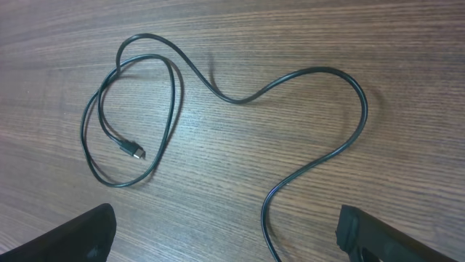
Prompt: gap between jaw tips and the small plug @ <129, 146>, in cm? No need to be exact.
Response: about 17 cm

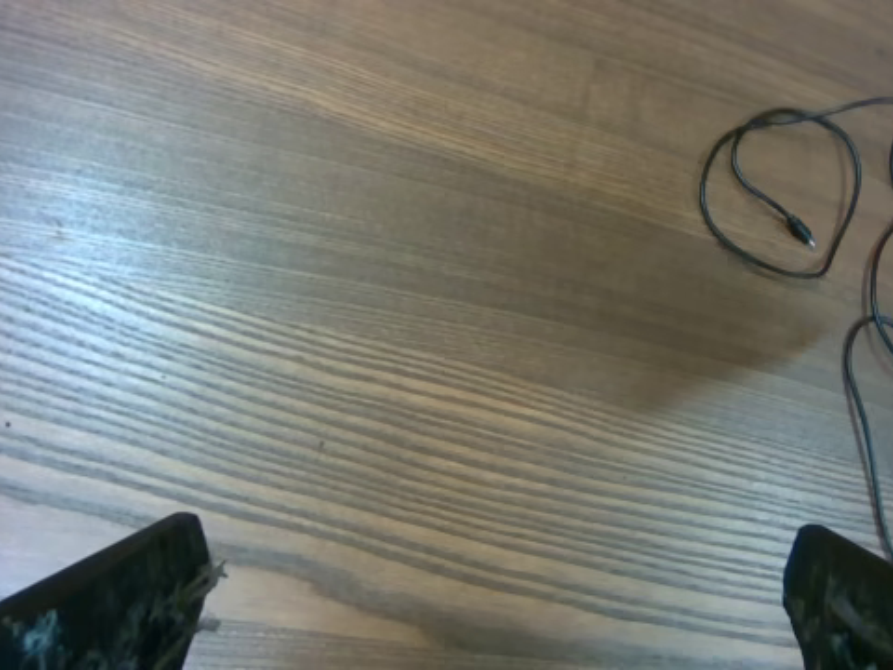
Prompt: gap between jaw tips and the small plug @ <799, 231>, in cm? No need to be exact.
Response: about 39 cm

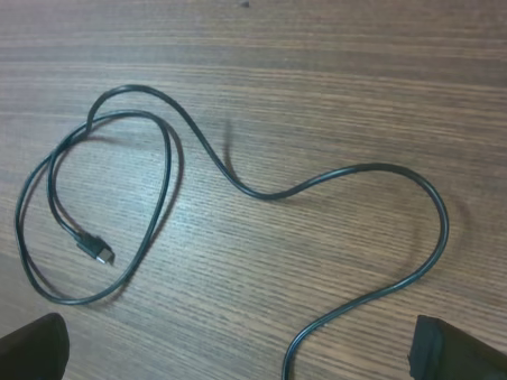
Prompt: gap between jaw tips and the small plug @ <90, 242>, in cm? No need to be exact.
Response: about 17 cm

